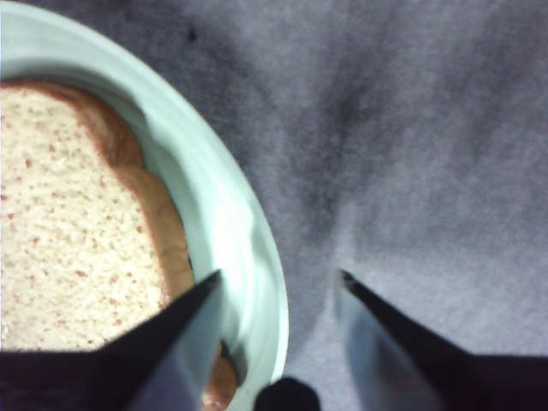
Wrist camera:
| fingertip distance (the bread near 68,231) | 8.3 centimetres |
